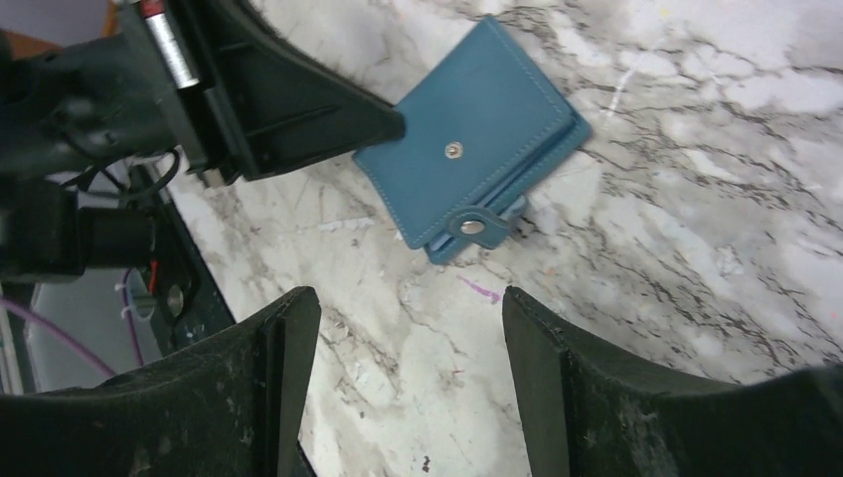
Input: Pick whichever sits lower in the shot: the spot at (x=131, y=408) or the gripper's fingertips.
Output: The spot at (x=131, y=408).
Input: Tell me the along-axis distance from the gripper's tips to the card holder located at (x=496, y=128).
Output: Around 0.087 m.
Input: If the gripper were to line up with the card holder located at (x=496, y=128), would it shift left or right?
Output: Right.
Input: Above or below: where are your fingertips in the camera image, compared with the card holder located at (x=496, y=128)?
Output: Below.
